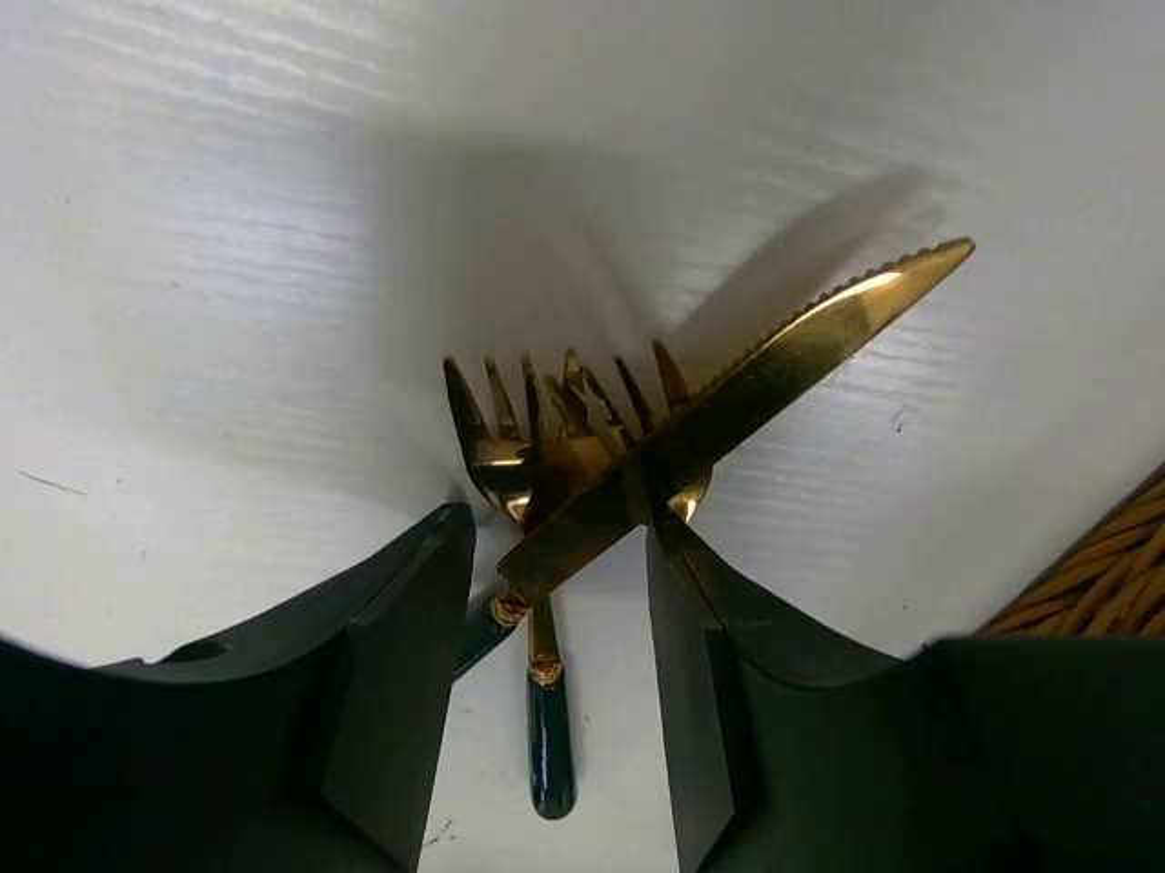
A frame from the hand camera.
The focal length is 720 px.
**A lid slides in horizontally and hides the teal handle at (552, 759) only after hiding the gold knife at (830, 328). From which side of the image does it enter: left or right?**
right

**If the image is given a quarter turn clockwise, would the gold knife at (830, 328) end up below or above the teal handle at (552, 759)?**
below

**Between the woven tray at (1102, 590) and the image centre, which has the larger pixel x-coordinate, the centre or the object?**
the object

